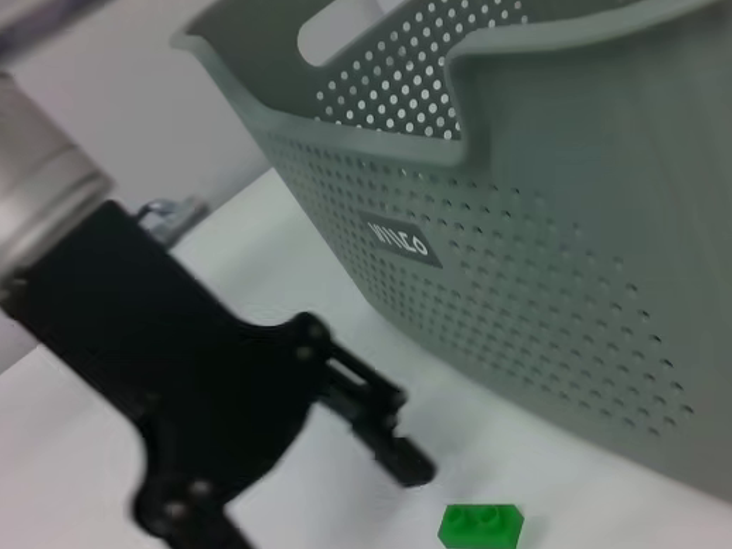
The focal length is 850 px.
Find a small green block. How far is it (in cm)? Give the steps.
Pixel: (481, 525)
Opposite edges: (440, 526), (524, 528)
Size in the image = √((524 - 440)² + (528 - 526)²) = 84 px
Actual size ≈ 3.3 cm
Depth = focal length · actual size / size in the image = 850 · 3.3 / 84 = 33.4 cm
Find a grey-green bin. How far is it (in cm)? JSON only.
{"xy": [587, 223], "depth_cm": 23.2}
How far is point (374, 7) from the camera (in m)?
0.827
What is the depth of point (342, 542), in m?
0.383
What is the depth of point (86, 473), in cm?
54.1
